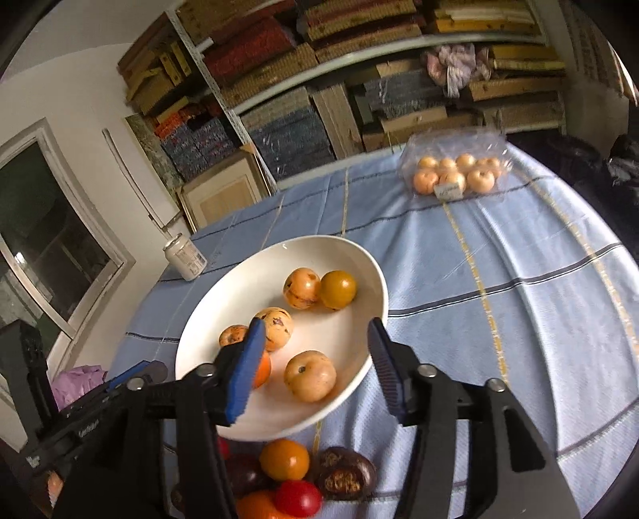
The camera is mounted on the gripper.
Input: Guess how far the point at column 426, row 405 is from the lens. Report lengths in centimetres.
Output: ~5.5 cm.
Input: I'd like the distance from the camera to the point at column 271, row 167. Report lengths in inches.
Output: ~52.0 in.
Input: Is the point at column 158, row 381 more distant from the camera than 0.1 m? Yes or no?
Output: Yes.
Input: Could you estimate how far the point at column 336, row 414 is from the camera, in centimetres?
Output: ~17.4 cm.
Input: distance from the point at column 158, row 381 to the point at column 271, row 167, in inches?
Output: ~52.7 in.
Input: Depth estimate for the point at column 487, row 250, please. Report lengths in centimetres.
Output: ~22.0 cm.
